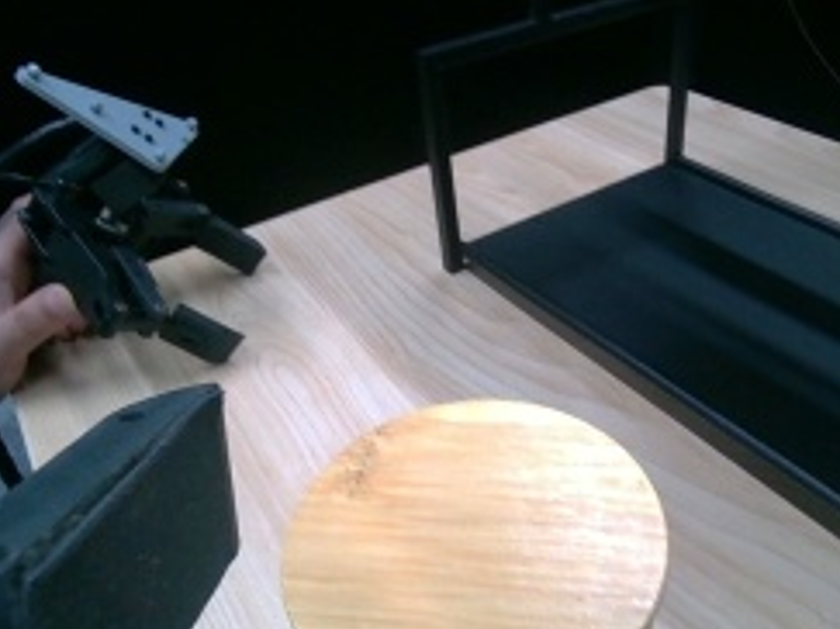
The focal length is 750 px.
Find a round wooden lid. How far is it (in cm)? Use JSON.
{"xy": [475, 554], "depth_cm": 12.9}
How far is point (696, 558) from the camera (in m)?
0.307
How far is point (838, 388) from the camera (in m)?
0.357
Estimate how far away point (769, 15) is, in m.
1.627
